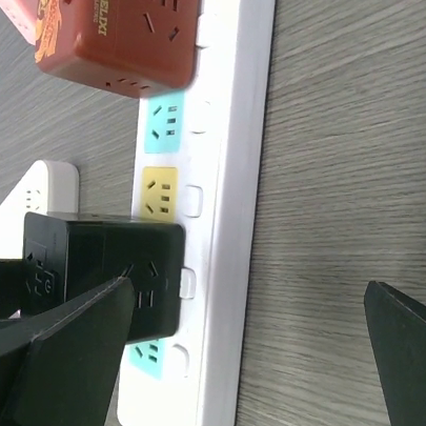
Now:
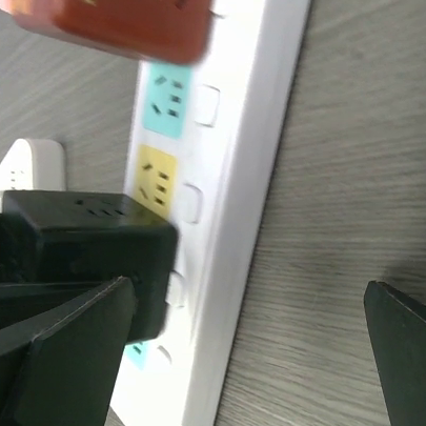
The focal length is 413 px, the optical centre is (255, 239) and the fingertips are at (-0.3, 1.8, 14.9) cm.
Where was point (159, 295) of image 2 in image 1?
[172, 290]
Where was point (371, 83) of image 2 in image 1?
[374, 115]
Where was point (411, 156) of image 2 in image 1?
[409, 178]
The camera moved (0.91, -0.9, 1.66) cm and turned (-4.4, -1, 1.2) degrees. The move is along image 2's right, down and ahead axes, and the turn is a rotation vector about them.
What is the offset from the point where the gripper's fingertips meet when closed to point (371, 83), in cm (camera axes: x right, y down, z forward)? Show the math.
In image 1: (374, 115)
Lens distortion: small
Corrected for the turn = (374, 115) rotated by (4.4, 1, -1.2) degrees = (382, 76)
Disparity in x = 382 − 371 = 11 px
Pixels from centre = 382 − 255 = 127 px
Depth = (focal length × move right − pixels from centre × move ahead) ÷ disparity = (413 × 0.91 − 127 × 1.66) ÷ 11 = (375.83 − 210.82) ÷ 11 = 165.01 ÷ 11 = 15.0 cm
Right of the camera = (x − centre x) × depth ÷ focal length = (371 − 255) × 15.0 ÷ 413 = 4.2 cm
Down from the camera = (y − centre y) × depth ÷ focal length = (83 − 239) × 15.0 ÷ 413 = -5.7 cm
From the fingertips = (right, down, depth) − fingertips = (4.2, -5.7, 15.0) − (-0.3, 1.8, 14.9) = (4.5, -7.5, 0.1) cm
Would the fingertips close on that exact spot? no
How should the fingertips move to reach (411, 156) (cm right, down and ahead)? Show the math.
In image 1: (409, 178)
Lens distortion: small
Corrected for the turn = (409, 178) rotated by (4.4, 1, -1.2) degrees = (418, 141)
Disparity in y = 141 − 156 = -15 px
Pixels from centre = 141 − 239 = -98 px
Depth = (focal length × move down − pixels from centre × move ahead) ÷ disparity = (413 × (-0.9) − (-98) × 1.66) ÷ (-15) = (-371.7 − (-162.68)) ÷ (-15) = -209.02 ÷ (-15) = 13.9 cm
Right of the camera = (x − centre x) × depth ÷ focal length = (411 − 255) × 13.9 ÷ 413 = 5.3 cm
Down from the camera = (y − centre y) × depth ÷ focal length = (156 − 239) × 13.9 ÷ 413 = -2.8 cm
From the fingertips = (right, down, depth) − fingertips = (5.3, -2.8, 13.9) − (-0.3, 1.8, 14.9) = (5.6, -4.6, -1.0) cm
Would the fingertips close on that exact spot? no
